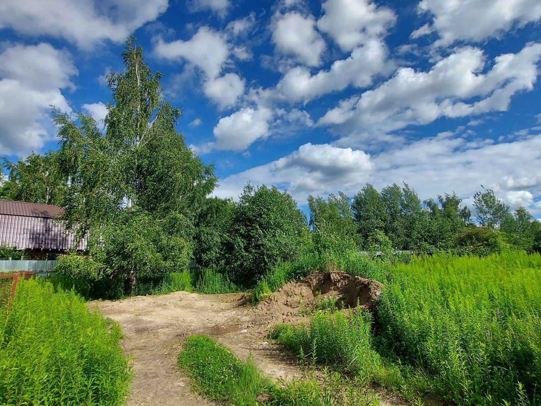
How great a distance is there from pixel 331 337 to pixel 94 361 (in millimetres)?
3385

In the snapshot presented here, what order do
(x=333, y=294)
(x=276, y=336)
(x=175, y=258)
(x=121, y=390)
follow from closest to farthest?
1. (x=121, y=390)
2. (x=276, y=336)
3. (x=333, y=294)
4. (x=175, y=258)

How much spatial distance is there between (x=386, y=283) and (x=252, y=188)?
10112 millimetres

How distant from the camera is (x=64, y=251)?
23.6 metres

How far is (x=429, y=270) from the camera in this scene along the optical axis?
8507 mm

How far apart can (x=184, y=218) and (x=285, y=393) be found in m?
12.7

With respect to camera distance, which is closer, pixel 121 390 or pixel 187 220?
pixel 121 390

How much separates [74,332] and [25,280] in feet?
22.2

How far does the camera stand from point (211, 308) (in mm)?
11508

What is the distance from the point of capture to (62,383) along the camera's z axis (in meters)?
2.75

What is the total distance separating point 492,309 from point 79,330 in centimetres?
583

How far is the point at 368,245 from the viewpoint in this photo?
41.1 ft

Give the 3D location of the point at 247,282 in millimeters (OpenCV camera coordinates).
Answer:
(-1187, 4159, 16002)

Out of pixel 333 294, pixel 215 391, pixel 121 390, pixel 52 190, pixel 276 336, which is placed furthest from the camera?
pixel 52 190

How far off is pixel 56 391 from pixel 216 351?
3.00 metres

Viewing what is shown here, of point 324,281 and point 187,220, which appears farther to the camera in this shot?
point 187,220

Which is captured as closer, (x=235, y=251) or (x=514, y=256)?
(x=514, y=256)

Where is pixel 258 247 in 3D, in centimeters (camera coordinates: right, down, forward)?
(-57, 219, 1500)

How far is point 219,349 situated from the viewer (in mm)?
5592

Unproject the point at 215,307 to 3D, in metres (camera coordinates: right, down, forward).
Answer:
(-2.07, 4.00, 11.63)

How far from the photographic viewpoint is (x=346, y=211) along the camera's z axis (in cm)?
4420

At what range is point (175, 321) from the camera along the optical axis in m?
9.18

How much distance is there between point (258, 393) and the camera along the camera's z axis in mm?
3950
